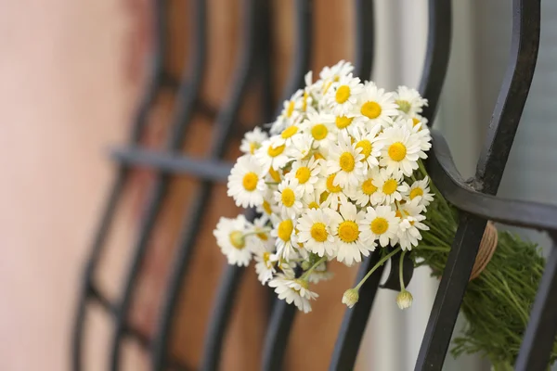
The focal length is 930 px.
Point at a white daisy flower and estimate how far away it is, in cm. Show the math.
Pixel: (350, 235)
Endpoints: (343, 203), (355, 262)
Size in pixels = √((355 − 343)² + (262 − 203)²) = 60 px
Actual size ≈ 3.7 cm
Depth = focal length × actual size ÷ size in pixels = 930 × 3.7 ÷ 60 = 57.4 cm
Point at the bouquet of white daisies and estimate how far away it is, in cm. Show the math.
Pixel: (330, 184)
Endpoints: (259, 278), (406, 87)
Size in pixels = √((406 − 259)² + (278 − 87)²) = 241 px
Actual size ≈ 15.5 cm
Depth = focal length × actual size ÷ size in pixels = 930 × 15.5 ÷ 241 = 59.8 cm
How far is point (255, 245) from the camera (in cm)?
65.9
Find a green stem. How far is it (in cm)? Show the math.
Pixel: (377, 266)
Endpoints: (355, 288), (399, 248)
Size in pixels = √((399 − 355)² + (288 − 248)²) = 59 px
Actual size ≈ 3.9 cm
Depth = focal length × actual size ÷ size in pixels = 930 × 3.9 ÷ 59 = 61.5 cm
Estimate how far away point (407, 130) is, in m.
0.581
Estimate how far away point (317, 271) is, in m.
0.645
